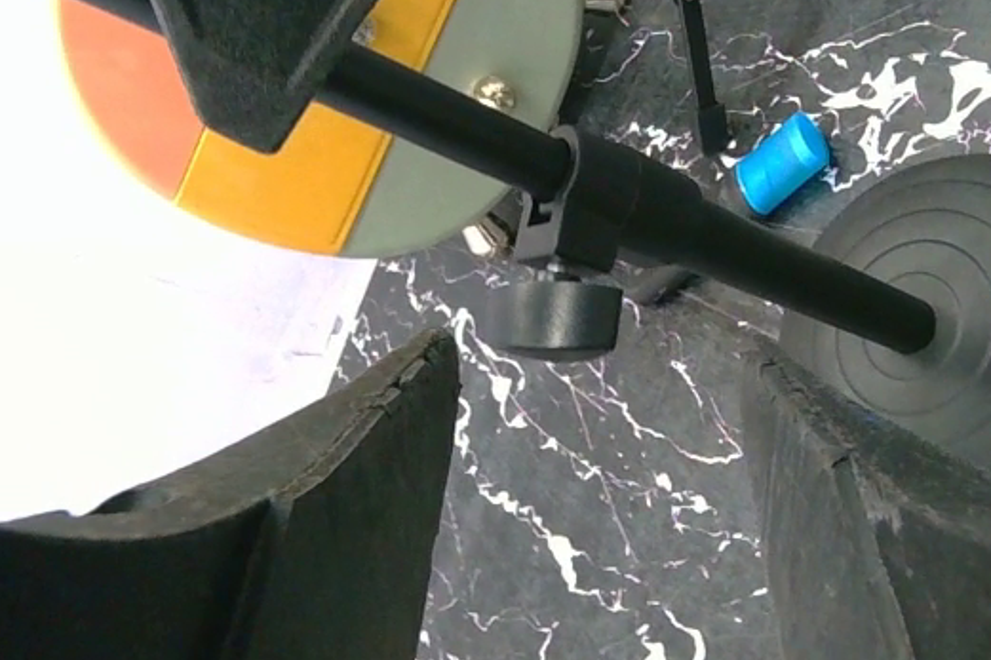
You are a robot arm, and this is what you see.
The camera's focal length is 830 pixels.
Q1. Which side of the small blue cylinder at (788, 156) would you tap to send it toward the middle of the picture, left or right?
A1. Right.

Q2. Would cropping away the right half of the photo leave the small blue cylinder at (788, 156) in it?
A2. No.

